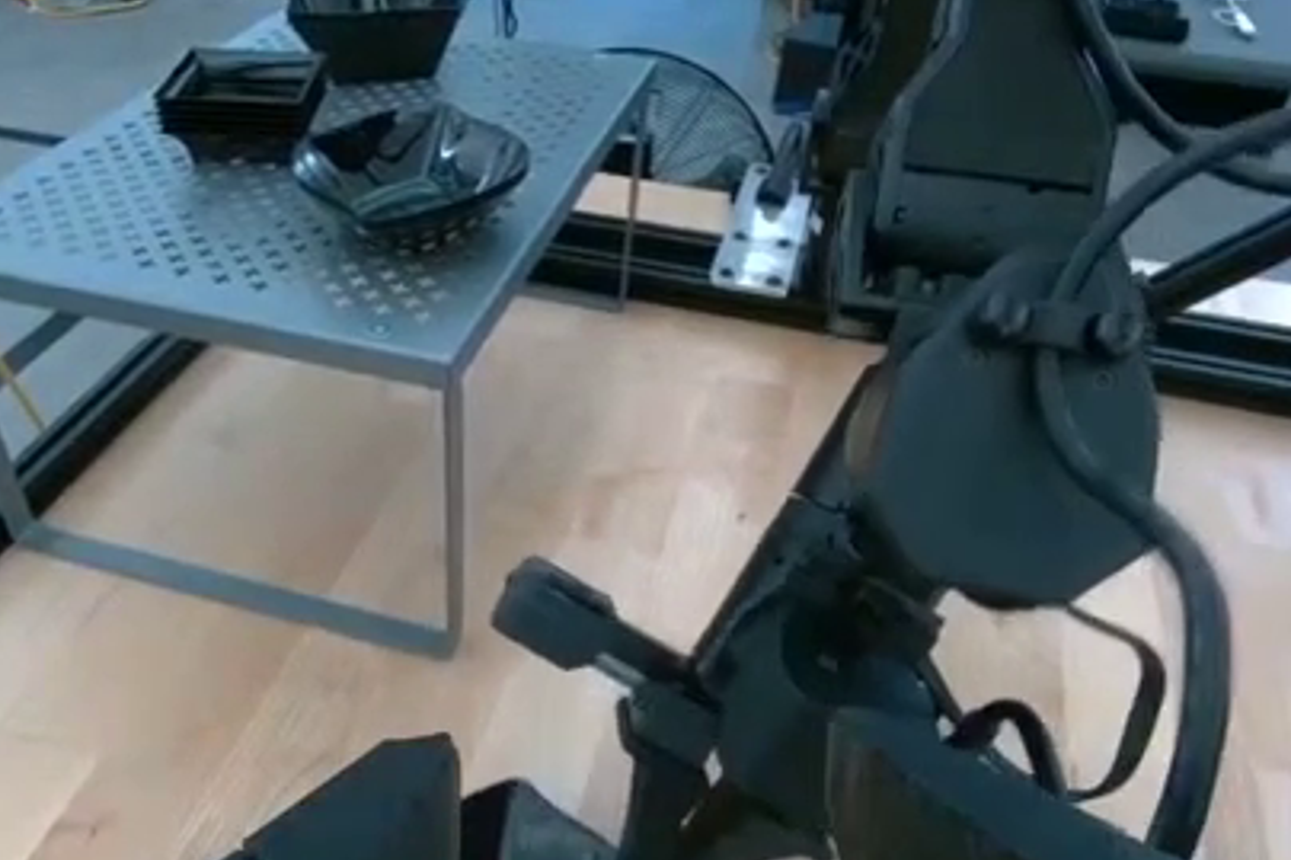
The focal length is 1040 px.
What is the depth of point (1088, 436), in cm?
22.1
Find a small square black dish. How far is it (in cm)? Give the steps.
Position in the image: (413, 171)
Endpoints: (396, 111), (434, 243)
Size in pixels = √((434 - 396)² + (243 - 111)²) = 137 px
Physical size ≈ 5.6 cm
Distance from the camera = focal length × physical size / size in pixels = 1040 × 5.6 / 137 = 42.5 cm
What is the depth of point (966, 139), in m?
0.285
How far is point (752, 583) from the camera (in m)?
0.309
